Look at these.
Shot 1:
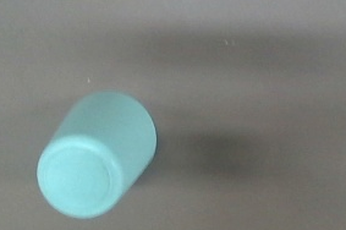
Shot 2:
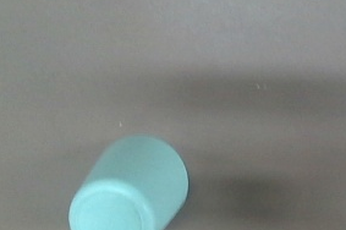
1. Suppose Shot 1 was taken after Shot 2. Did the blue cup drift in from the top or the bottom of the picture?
The bottom
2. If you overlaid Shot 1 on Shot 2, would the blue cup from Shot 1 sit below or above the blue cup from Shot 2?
Above
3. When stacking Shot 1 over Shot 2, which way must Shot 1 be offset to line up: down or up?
Down
